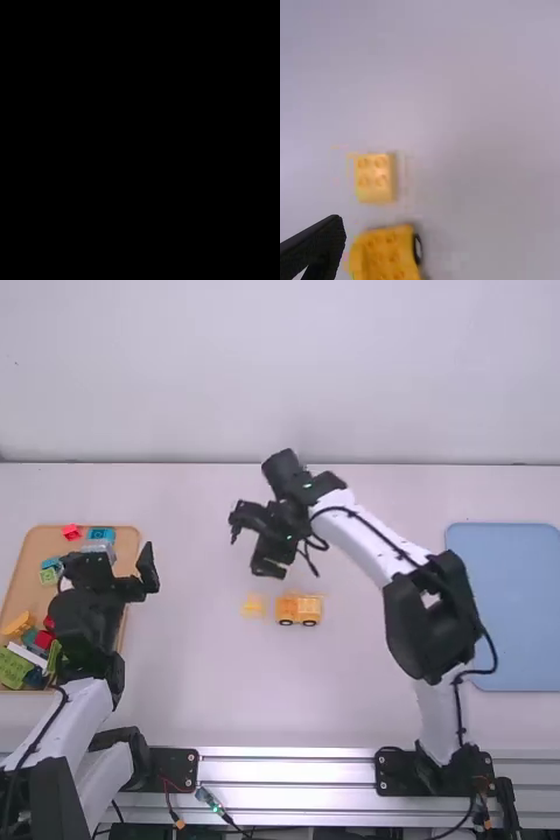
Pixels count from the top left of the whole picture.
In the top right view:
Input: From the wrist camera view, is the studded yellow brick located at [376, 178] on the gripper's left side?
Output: Yes.
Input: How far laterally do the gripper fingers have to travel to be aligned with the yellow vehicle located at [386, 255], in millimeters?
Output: 53 millimeters to the left.
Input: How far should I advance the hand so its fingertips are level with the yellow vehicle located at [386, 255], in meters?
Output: 0.052 meters.
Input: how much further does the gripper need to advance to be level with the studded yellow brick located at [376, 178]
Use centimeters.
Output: 8.2 centimeters.
